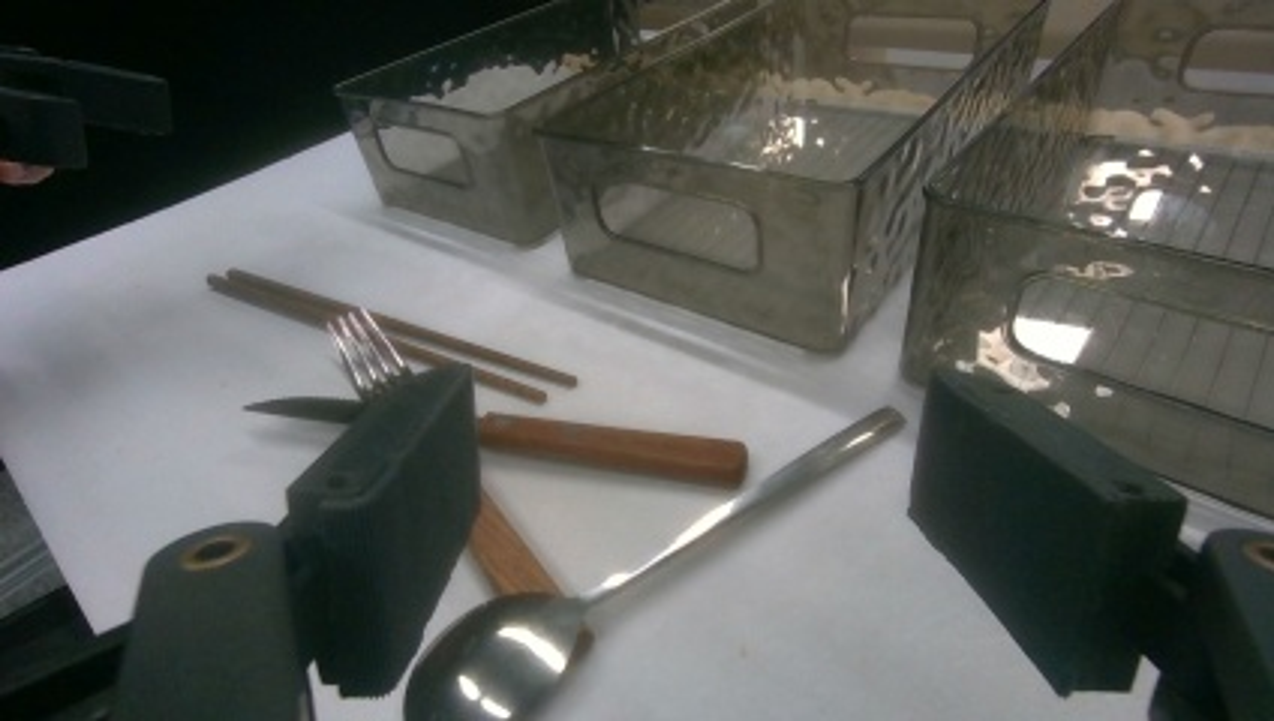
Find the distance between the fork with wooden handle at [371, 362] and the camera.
306 millimeters
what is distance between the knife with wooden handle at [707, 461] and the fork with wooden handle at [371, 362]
175 millimeters
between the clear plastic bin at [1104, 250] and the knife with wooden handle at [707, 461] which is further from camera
The knife with wooden handle
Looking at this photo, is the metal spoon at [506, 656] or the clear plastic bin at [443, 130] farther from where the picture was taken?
The clear plastic bin
